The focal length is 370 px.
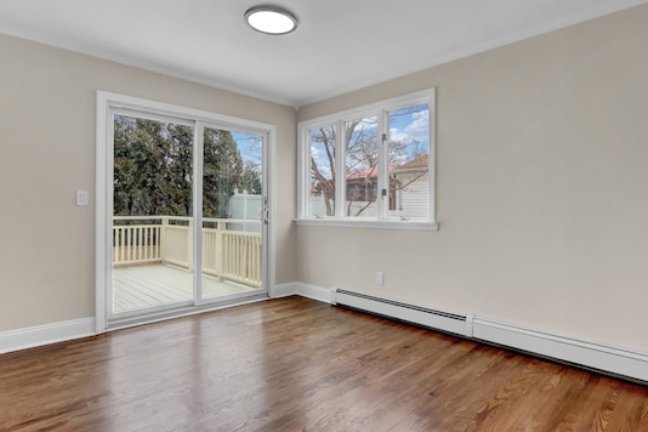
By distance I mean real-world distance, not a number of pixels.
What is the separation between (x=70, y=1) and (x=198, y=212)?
208 cm

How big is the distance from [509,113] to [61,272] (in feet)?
12.7

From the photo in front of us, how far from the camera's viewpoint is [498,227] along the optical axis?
9.86ft

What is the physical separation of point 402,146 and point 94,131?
2.83 metres

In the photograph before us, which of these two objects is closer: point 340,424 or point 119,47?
point 340,424

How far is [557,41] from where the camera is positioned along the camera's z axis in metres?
2.66

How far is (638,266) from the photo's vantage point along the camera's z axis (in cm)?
238

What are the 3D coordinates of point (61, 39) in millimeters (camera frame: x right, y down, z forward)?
(-2103, -1416, 2951)

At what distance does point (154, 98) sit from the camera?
3.57 metres

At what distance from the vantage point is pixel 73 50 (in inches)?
121

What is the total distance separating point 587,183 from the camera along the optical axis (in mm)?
2562

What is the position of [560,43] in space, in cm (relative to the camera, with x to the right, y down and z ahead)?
(172, -126, 265)

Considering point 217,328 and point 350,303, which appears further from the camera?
point 350,303

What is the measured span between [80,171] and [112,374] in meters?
1.71

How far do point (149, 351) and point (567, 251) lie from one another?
3.17m

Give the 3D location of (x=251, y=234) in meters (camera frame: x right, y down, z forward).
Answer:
(-0.86, 0.22, 4.48)

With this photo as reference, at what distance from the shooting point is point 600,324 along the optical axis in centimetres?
254

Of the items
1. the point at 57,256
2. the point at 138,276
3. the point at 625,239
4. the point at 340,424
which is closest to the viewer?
the point at 340,424

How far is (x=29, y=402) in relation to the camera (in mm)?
2141

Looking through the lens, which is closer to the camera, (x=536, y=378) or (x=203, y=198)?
(x=536, y=378)

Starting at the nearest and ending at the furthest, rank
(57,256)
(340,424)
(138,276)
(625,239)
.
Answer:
1. (340,424)
2. (625,239)
3. (57,256)
4. (138,276)

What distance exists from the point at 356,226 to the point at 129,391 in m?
2.54

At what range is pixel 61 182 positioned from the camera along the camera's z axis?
10.1 ft
